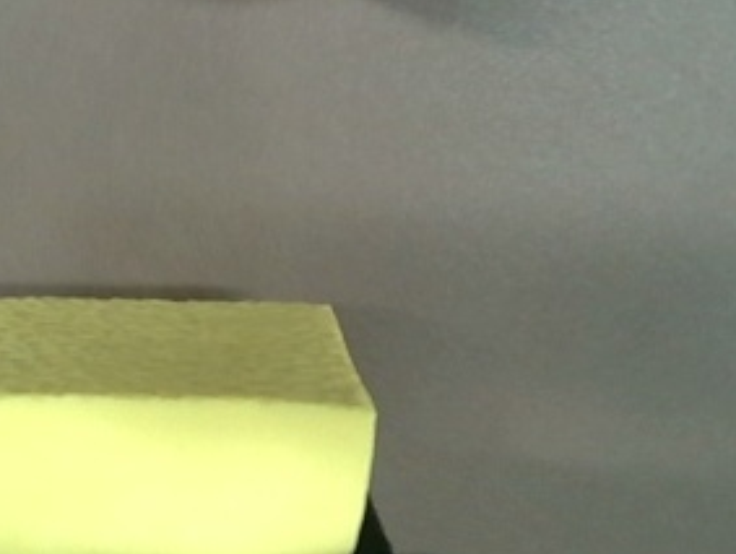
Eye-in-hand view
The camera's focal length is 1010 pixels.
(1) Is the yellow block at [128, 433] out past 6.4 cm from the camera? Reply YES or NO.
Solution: YES.
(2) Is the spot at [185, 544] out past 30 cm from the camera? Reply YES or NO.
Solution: NO.
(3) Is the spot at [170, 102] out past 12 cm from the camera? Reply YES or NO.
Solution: YES.
